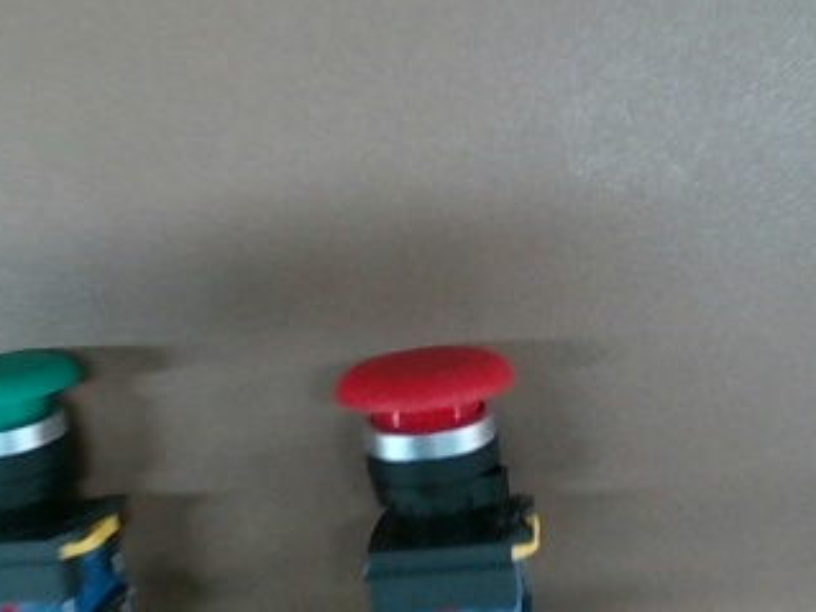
I'd like the real length of the red cap seen at 418,390, please.
3.7 centimeters
How far does the red cap seen at 418,390 lie from the point of view of this shot?
21.0 centimeters
